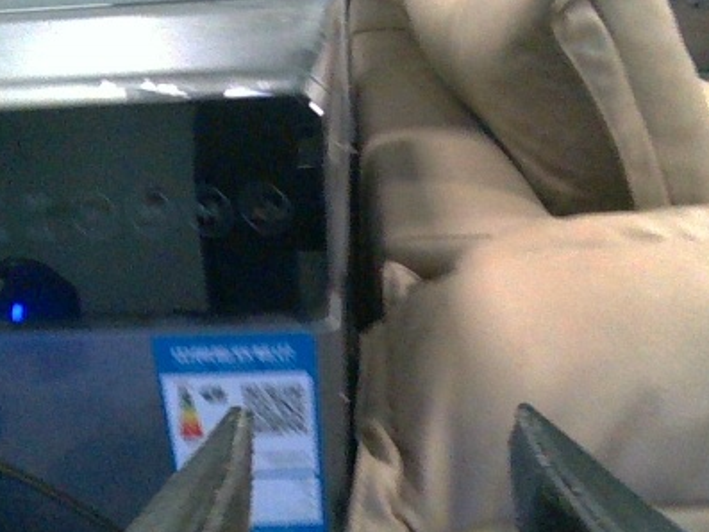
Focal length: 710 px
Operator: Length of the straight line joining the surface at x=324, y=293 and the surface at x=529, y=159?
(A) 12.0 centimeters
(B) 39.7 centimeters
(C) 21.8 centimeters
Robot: (B) 39.7 centimeters
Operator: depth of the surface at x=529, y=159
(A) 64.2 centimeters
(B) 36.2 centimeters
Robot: (A) 64.2 centimeters
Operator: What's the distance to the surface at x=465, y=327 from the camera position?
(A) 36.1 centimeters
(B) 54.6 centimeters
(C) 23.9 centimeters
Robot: (A) 36.1 centimeters
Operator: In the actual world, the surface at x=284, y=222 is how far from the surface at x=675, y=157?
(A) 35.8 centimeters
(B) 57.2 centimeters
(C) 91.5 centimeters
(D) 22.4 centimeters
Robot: (A) 35.8 centimeters
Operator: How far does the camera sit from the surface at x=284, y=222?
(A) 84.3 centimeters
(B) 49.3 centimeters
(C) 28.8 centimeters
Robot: (C) 28.8 centimeters
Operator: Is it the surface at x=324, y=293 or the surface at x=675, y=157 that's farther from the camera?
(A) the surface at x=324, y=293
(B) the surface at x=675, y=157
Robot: (B) the surface at x=675, y=157
